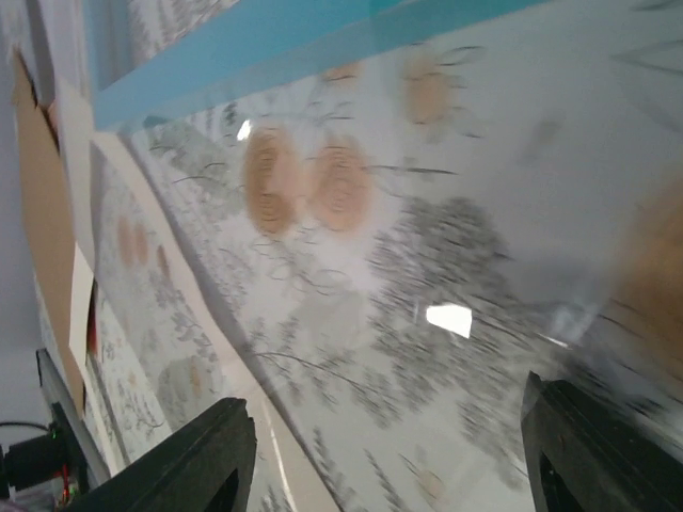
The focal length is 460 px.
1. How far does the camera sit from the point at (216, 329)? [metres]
0.230 metres.
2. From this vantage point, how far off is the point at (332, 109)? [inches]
5.5 inches.
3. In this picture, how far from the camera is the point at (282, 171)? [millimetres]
166 millimetres.
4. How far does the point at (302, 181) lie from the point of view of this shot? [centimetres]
15.7 centimetres.
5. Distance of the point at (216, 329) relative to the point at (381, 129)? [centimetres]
14.6 centimetres.
